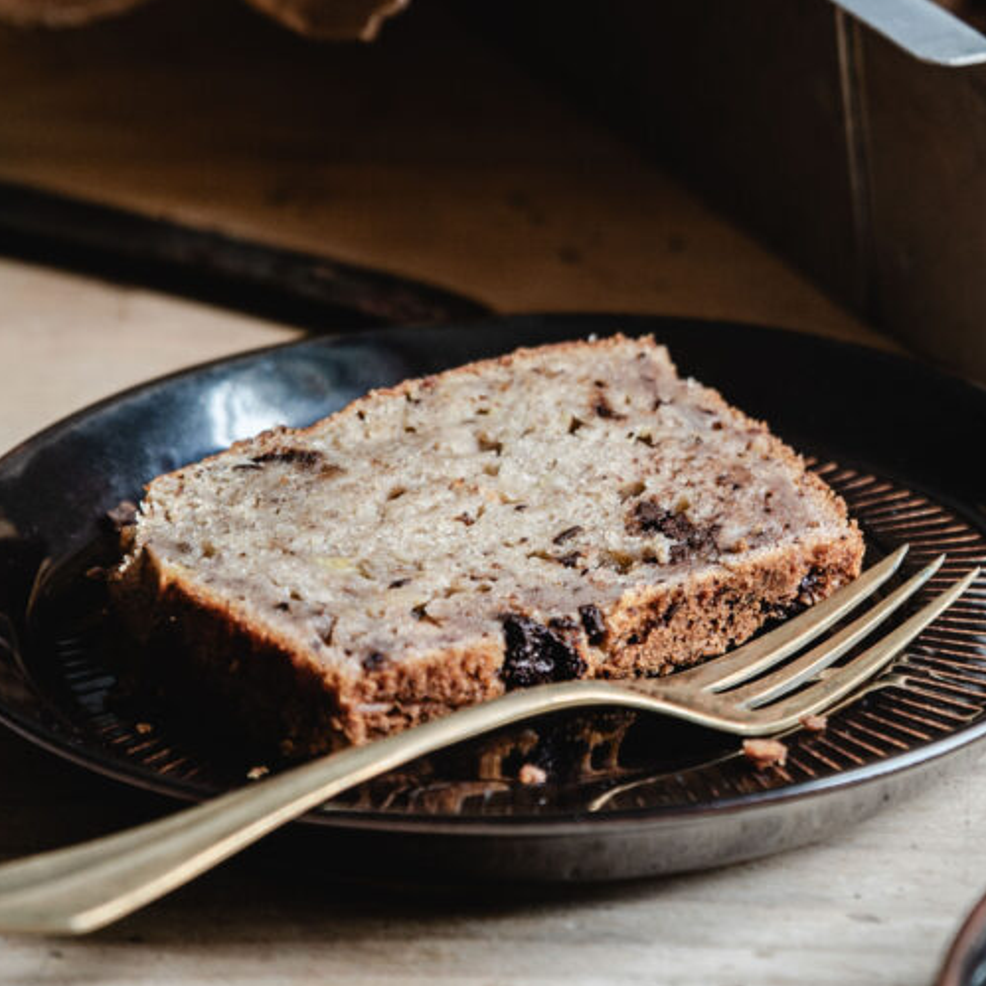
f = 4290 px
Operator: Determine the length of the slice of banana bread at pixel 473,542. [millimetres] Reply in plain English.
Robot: Looks like 100 mm.
